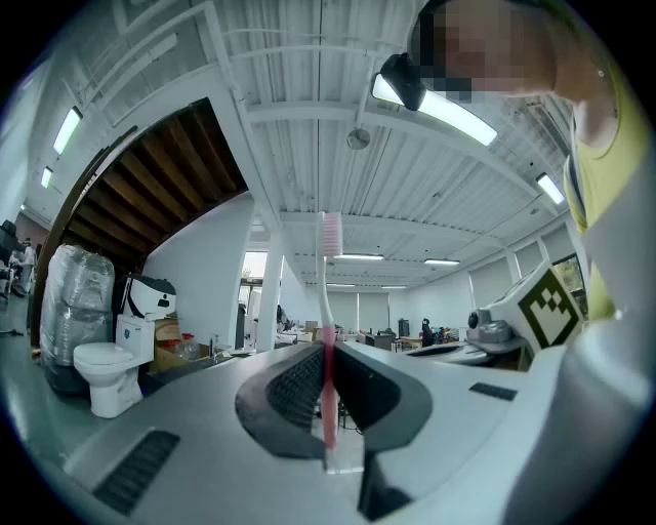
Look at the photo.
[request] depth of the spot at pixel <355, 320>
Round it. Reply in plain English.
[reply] The distance from the camera to the spot at pixel <355, 320> is 499 cm.
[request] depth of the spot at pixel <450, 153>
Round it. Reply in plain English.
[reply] The distance from the camera to the spot at pixel <450, 153> is 132 cm.
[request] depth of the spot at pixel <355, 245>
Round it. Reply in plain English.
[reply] The distance from the camera to the spot at pixel <355, 245> is 371 cm.
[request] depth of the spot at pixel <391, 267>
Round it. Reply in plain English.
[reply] The distance from the camera to the spot at pixel <391, 267> is 452 cm.
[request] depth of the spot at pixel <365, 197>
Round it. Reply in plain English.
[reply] The distance from the camera to the spot at pixel <365, 197> is 224 cm.
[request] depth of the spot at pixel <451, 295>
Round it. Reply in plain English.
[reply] The distance from the camera to the spot at pixel <451, 295> is 432 cm.
